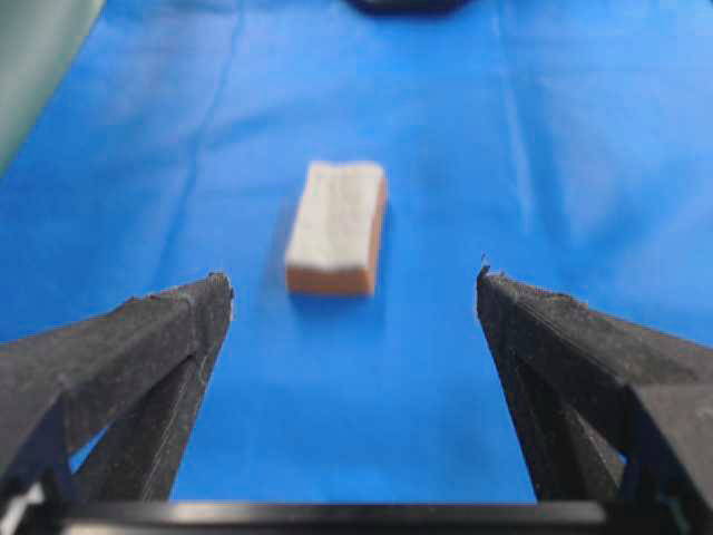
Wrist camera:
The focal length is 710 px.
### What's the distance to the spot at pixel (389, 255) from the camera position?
49.4 cm

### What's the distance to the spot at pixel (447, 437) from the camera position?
39.0 cm

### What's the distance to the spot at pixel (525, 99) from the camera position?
61.6 cm

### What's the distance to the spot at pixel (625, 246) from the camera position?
48.0 cm

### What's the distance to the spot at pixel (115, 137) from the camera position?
61.9 cm

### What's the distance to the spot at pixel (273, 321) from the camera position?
45.9 cm

